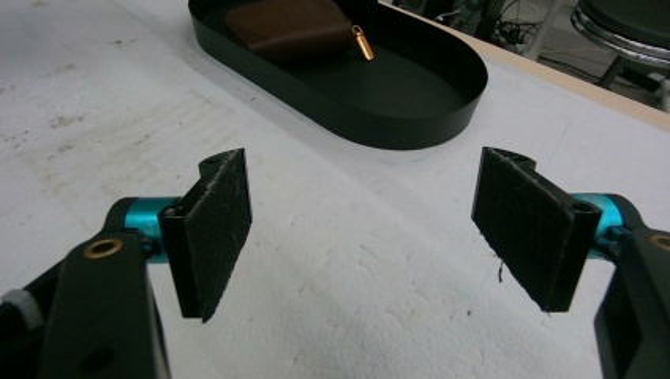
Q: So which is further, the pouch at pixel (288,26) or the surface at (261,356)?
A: pouch at pixel (288,26)
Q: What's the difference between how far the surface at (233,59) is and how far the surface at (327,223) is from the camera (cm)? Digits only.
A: 8.6
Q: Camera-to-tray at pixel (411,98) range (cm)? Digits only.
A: 29.3
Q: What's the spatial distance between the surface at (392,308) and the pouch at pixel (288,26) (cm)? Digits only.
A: 24.6
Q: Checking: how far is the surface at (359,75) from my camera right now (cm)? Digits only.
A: 31.1
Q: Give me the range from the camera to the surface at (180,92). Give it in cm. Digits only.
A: 27.6
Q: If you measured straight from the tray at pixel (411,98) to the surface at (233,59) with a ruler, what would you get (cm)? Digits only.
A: 15.5
